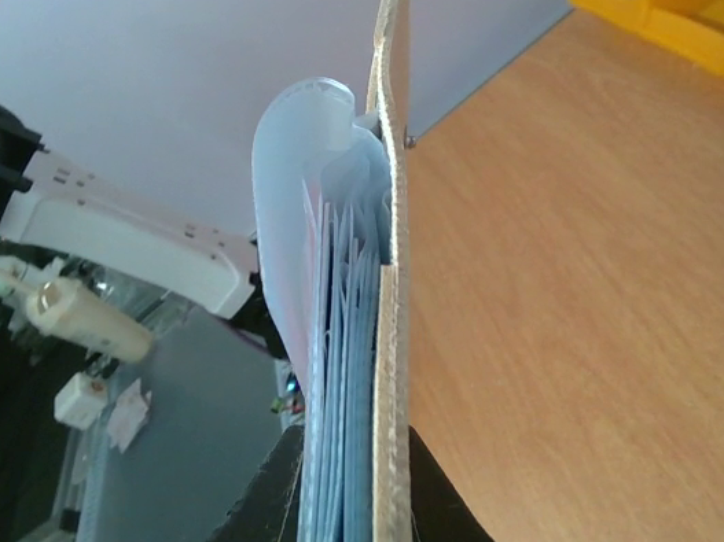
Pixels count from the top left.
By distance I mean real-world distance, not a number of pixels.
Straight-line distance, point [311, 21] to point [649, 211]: 44.3 centimeters.
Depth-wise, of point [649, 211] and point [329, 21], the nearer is point [649, 211].
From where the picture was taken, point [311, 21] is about 65.0 centimeters away.
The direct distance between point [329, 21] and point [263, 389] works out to 45.3 centimeters.
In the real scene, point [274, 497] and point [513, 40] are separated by 77.1 centimeters, point to point.
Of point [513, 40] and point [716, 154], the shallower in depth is point [716, 154].
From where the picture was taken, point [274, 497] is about 6.6 centimeters away.
